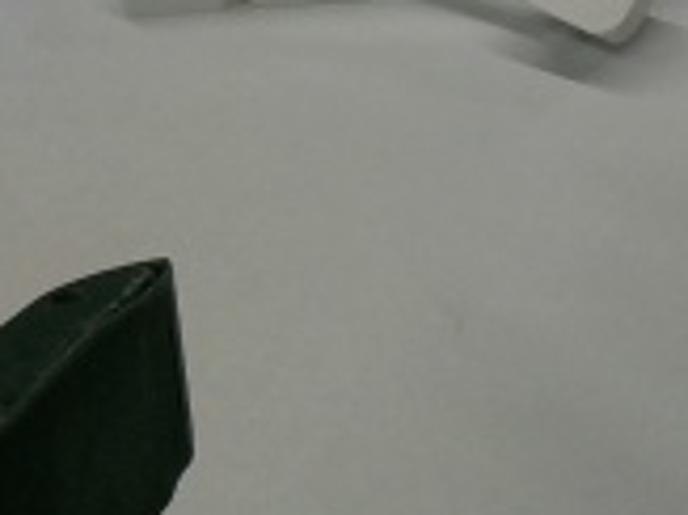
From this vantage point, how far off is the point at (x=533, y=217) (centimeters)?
I'd estimate 21.9 cm.
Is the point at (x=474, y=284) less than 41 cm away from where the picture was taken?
Yep.
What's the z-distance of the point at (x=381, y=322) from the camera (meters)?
I'd say 0.211 m.
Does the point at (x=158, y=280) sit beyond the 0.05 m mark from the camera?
Yep.
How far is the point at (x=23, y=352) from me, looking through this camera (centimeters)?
The camera is 8.1 cm from the point at (x=23, y=352).
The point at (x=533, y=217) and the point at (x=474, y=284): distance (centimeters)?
About 2.4 cm.
